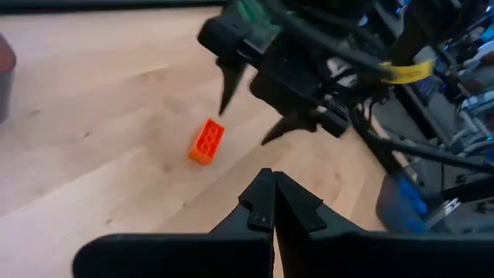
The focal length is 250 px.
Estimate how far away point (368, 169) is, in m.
0.656
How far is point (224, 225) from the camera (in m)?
0.062
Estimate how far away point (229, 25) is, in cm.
26.2
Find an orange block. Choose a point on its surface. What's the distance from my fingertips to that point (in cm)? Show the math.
Where the fingertips would meet: at (272, 185), depth ≈ 11.0 cm
Orange block: at (206, 144), depth ≈ 35.5 cm
Ahead = object depth - fingertip depth = 35.5 - 11.0 = 24.5 cm
Right of the fingertips ≈ -7.1 cm
Down from the fingertips ≈ -1.6 cm
Distance = √(ahead² + right² + down²) = √(24.5² + (-7.1)² + (-1.6)²) = 25.6 cm
